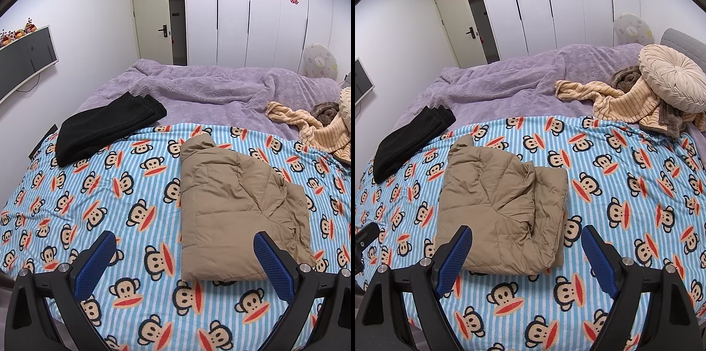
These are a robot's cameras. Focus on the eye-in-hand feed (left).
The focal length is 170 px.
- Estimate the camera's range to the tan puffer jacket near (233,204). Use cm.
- 30.4 cm.
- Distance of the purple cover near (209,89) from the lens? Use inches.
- 28.7 in.
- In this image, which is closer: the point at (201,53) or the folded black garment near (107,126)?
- The folded black garment near (107,126).
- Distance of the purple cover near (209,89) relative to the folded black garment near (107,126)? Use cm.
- 50.7 cm.
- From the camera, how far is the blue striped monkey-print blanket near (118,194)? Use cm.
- 44.7 cm.
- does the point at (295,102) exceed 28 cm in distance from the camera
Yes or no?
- Yes.
